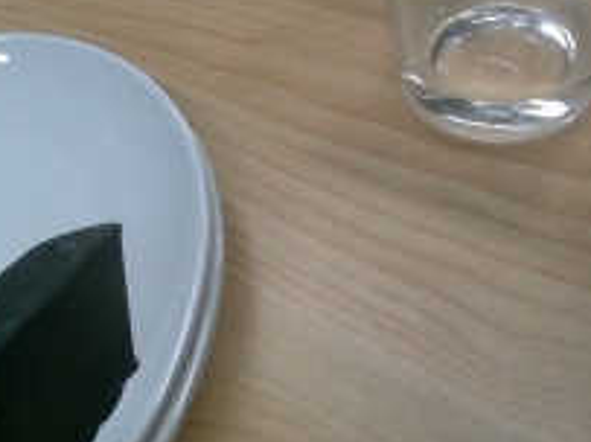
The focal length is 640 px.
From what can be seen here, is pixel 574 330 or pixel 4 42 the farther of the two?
pixel 4 42

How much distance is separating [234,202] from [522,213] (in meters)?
0.08

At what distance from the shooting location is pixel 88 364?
81mm

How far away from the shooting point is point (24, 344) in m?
0.07

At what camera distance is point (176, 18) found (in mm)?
253

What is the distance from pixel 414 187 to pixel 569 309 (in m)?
0.06

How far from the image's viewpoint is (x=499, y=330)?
0.15m

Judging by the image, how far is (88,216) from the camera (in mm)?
192

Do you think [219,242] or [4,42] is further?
[4,42]

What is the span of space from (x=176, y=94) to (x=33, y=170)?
54 mm

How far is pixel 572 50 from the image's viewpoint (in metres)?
0.16

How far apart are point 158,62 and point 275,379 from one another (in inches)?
5.33

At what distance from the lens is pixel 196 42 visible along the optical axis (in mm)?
242

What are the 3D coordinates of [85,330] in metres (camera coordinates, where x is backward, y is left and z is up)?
(-0.080, 0.026, -0.013)

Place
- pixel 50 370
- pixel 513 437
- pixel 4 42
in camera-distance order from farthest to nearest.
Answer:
pixel 4 42 > pixel 513 437 > pixel 50 370

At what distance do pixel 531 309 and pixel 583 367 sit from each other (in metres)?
0.02

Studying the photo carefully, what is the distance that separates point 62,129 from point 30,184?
0.067ft

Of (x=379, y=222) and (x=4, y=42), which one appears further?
(x=4, y=42)

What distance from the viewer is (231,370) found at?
162mm

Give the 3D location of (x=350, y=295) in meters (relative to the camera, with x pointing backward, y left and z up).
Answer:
(-0.167, -0.015, -0.020)

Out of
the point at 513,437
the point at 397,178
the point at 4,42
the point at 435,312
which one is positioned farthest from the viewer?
the point at 4,42

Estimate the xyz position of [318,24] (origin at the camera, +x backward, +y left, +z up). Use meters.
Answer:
(-0.233, -0.009, 0.073)

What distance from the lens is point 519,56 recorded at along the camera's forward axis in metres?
0.16
